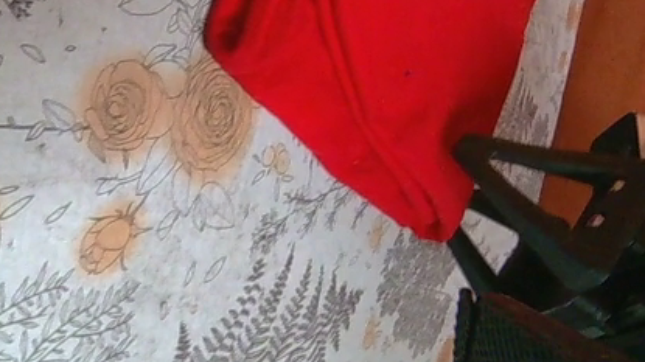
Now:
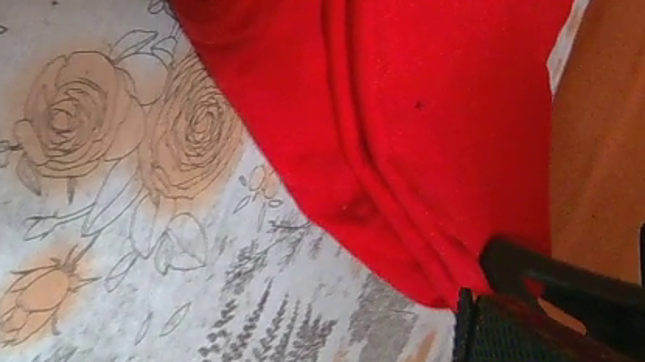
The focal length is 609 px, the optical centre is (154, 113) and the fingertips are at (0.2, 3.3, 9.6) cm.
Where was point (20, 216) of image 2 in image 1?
[93, 177]
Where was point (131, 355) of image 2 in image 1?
[182, 294]
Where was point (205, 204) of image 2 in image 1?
[228, 175]
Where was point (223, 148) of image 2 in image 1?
[236, 131]
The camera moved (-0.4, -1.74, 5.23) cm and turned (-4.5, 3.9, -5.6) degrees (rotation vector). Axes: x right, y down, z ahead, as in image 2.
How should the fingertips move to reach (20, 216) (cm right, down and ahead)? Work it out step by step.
In image 1: (93, 177)
Lens distortion: small
Corrected for the turn = (93, 177) rotated by (4.5, -3.9, 5.6) degrees = (48, 121)
Disparity in y = 121 − 216 = -95 px
Pixels from centre = 121 − 113 = 8 px
Depth = (focal length × move down − pixels from centre × move ahead) / disparity = (609 × (-1.74) − 8 × 5.23) / (-95) = (-1059.66 − 41.84) / (-95) = -1101.5 / (-95) = 11.6 cm
Right of the camera = (x − centre x) × depth / focal length = (20 − 154) × 11.6 / 609 = -2.6 cm
Down from the camera = (y − centre y) × depth / focal length = (216 − 113) × 11.6 / 609 = 2.0 cm
Offset = (right, down, depth) − fingertips = (-2.6, 2.0, 11.6) − (0.2, 3.3, 9.6) = (-2.8, -1.3, 2.0) cm
Between the fingers? no
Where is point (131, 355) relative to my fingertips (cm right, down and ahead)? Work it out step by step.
In image 1: (182, 294)
Lens distortion: small
Corrected for the turn = (182, 294) rotated by (4.5, -3.9, 5.6) degrees = (125, 243)
Disparity in y = 243 − 355 = -112 px
Pixels from centre = 243 − 113 = 130 px
Depth = (focal length × move down − pixels from centre × move ahead) / disparity = (609 × (-1.74) − 130 × 5.23) / (-112) = (-1059.66 − 679.9) / (-112) = -1739.56 / (-112) = 15.5 cm
Right of the camera = (x − centre x) × depth / focal length = (131 − 154) × 15.5 / 609 = -0.6 cm
Down from the camera = (y − centre y) × depth / focal length = (355 − 113) × 15.5 / 609 = 6.2 cm
Offset = (right, down, depth) − fingertips = (-0.6, 6.2, 15.5) − (0.2, 3.3, 9.6) = (-0.8, 2.9, 5.9) cm
Between the fingers? no
